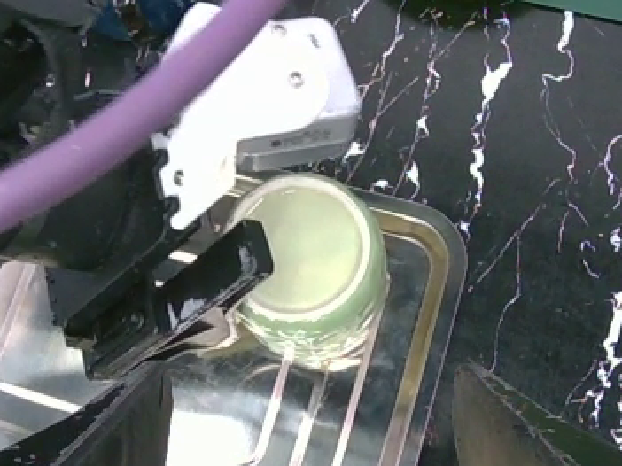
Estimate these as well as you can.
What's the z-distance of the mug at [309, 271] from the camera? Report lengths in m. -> 0.324 meters
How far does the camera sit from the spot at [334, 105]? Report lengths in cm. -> 22.2 centimeters
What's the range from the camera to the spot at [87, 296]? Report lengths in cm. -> 26.2 centimeters
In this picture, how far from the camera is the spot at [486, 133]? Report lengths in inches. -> 17.0 inches
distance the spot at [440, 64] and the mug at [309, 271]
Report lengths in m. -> 0.195 meters
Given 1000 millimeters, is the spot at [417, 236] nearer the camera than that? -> Yes
